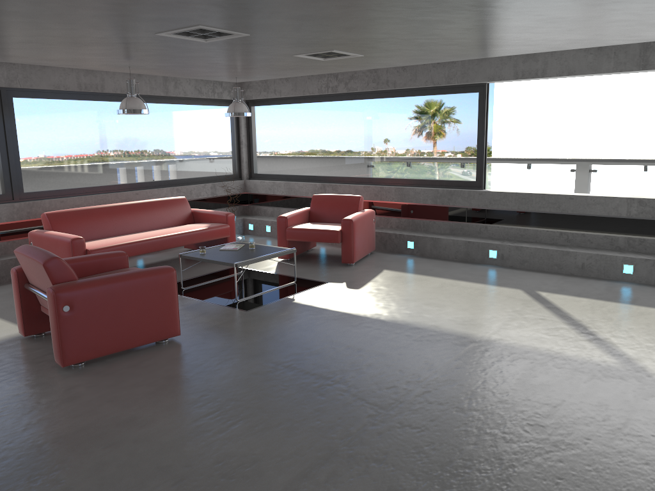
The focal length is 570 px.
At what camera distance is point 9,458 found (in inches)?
127

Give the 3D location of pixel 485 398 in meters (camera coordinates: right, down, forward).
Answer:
(1.07, 1.04, 3.85)

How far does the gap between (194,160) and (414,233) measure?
4.18 meters

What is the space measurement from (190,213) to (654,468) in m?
7.16

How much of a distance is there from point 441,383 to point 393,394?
1.29 ft

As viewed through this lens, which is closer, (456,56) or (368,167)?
(456,56)

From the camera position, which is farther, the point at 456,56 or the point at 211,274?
the point at 211,274

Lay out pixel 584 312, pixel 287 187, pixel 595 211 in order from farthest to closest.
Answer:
pixel 287 187
pixel 595 211
pixel 584 312

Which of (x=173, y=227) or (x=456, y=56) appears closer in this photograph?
(x=456, y=56)

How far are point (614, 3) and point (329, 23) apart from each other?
6.73 feet

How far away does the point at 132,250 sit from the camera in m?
7.08

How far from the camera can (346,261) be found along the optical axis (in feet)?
25.6

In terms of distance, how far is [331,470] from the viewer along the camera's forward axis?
10.0ft

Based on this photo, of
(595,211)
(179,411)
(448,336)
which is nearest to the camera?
(179,411)

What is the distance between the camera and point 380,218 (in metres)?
9.17

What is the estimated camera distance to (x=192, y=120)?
9920 mm

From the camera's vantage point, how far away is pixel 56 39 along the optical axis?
4988mm

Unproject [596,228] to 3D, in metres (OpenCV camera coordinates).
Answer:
(3.44, -0.22, 7.25)

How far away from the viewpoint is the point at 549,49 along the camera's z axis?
20.0ft

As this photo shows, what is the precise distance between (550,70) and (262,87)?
5.03 meters

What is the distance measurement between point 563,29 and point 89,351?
15.8ft

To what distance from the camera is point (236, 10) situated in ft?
13.0

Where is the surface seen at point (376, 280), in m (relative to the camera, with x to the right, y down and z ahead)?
(0.60, 0.44, 7.01)
